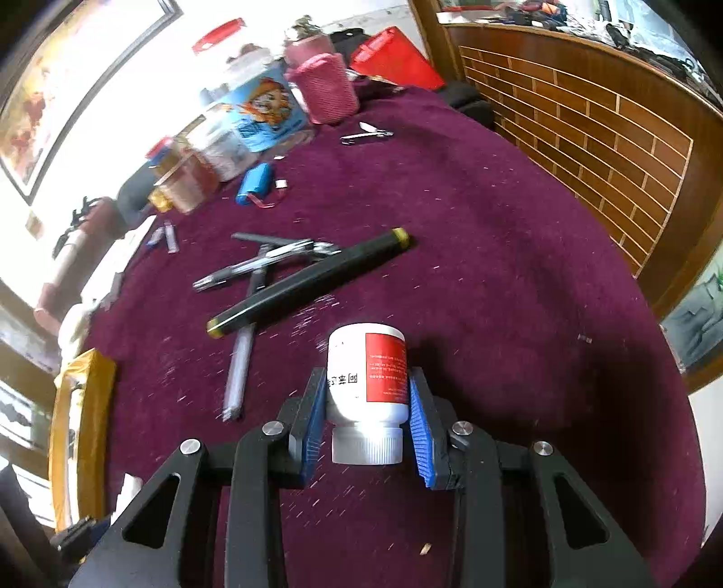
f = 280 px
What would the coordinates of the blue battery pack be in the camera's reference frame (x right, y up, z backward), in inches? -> (-5.0, 6.0, -11.6)
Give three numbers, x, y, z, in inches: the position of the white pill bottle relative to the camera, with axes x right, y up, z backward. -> (0.1, -1.3, -3.8)
